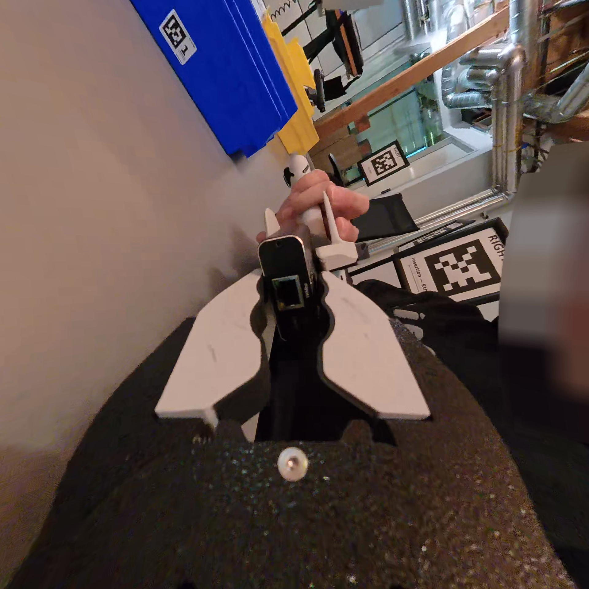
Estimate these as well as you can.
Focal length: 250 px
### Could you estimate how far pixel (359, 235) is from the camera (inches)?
Approximately 54.9 inches.

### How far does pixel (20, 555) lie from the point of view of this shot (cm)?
Approximately 10.8 centimetres.

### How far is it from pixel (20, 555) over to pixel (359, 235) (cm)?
Approximately 144.7 centimetres.

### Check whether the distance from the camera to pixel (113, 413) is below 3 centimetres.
No.

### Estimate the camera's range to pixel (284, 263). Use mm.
Approximately 113 millimetres.

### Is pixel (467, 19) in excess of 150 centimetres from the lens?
Yes.

